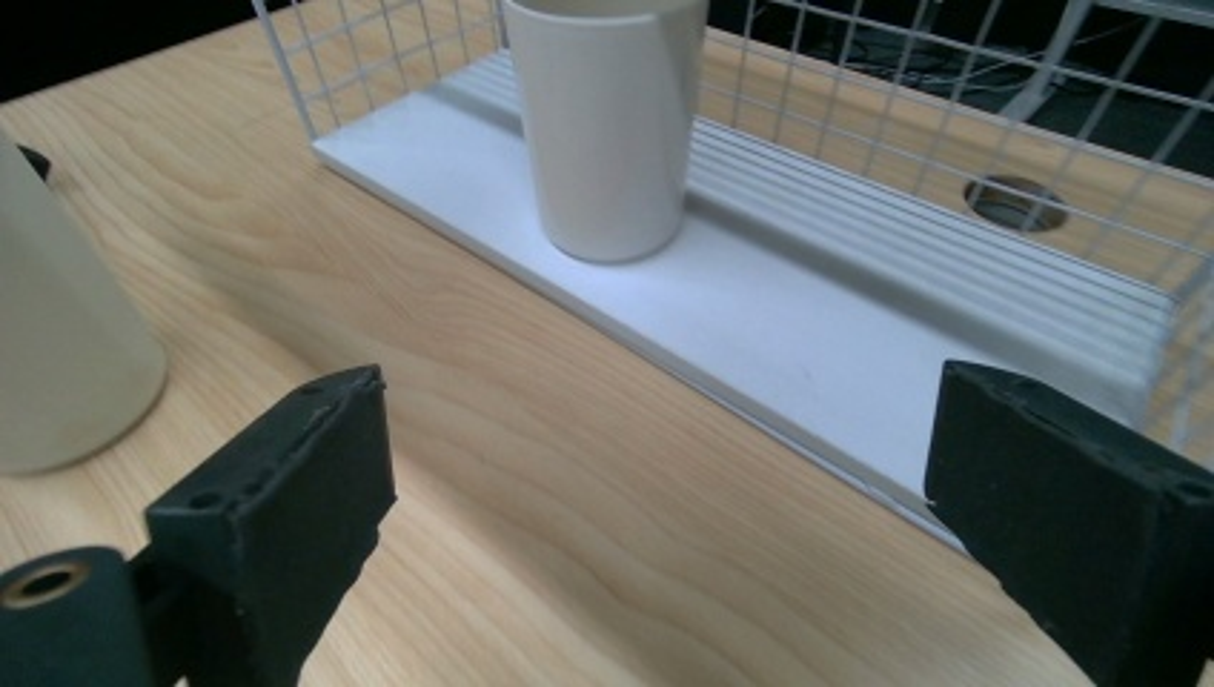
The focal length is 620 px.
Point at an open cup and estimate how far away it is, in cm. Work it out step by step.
Location: (608, 121)
Endpoints: (525, 131), (691, 131)
Apparent size = 691 − 525 = 166 px
Physical size ≈ 6.2 cm
Distance = focal length × physical size ÷ apparent size = 620 × 6.2 ÷ 166 = 23.2 cm
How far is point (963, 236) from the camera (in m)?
0.282
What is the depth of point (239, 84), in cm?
42.4
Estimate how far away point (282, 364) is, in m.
0.258
